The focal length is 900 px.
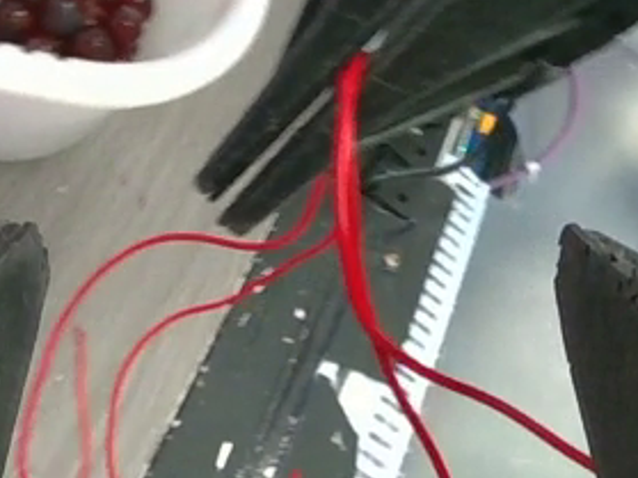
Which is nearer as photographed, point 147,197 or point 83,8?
point 83,8

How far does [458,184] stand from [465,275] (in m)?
0.063

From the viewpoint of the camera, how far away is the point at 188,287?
0.473 metres

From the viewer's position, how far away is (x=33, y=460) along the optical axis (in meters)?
0.408

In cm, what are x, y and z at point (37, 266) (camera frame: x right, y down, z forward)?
(-4.6, 0.4, 15.0)

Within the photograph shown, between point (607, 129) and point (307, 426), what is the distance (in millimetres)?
375

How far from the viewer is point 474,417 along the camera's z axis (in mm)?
551

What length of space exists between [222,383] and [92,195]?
116mm

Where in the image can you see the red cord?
[357,236]

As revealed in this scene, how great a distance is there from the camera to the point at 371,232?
546 mm

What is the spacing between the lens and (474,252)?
0.592 meters

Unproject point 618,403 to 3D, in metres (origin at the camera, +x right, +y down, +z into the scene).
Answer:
(0.039, 0.021, 0.121)

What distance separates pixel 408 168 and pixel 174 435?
0.229m

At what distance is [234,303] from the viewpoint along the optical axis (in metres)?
0.485

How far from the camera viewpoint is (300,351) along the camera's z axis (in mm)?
497

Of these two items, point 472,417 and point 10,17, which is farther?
point 472,417

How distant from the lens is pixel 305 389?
492 millimetres
